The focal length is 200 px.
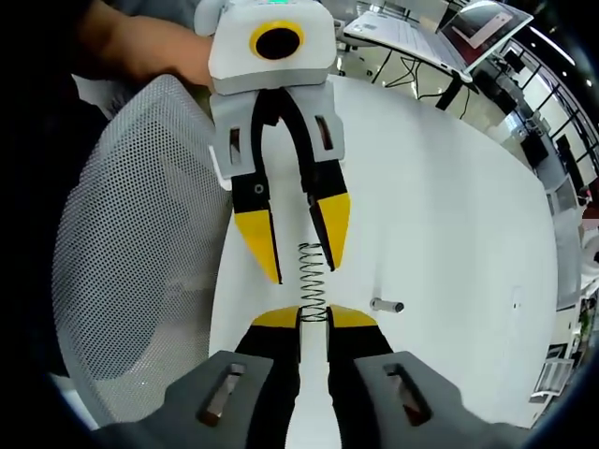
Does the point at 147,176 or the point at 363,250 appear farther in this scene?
the point at 363,250

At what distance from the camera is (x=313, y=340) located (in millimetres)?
200

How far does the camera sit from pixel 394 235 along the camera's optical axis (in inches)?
9.91

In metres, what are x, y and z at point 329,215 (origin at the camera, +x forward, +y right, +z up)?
(0.119, 0.014, 0.003)

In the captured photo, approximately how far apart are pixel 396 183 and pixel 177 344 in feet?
1.285

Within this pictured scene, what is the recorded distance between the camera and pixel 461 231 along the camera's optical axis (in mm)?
265

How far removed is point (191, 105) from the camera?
0.159m

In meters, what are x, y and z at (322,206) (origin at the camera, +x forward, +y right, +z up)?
(0.118, 0.009, 0.008)

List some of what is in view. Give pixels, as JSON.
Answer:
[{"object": "spring", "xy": [312, 271]}]

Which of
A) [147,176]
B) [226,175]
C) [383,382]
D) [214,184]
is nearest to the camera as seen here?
[383,382]

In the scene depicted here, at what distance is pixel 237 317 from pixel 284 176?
0.193 meters

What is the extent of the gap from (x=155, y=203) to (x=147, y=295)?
0.110 m

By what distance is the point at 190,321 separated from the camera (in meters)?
0.220

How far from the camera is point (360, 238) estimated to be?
24.7cm

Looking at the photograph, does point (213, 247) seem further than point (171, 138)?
Yes

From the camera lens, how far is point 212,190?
0.817 ft

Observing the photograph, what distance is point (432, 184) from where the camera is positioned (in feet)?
0.947

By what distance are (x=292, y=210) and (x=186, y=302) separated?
199 mm
